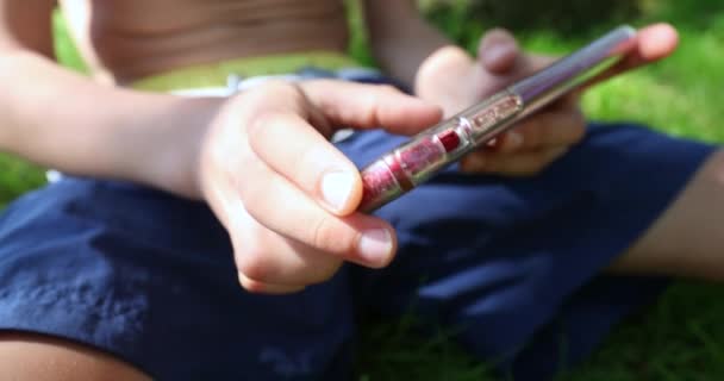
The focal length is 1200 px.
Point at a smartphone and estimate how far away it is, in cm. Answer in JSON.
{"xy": [486, 120], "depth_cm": 45.8}
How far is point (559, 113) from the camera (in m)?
0.584
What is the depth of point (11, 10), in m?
0.604
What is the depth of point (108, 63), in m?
0.680
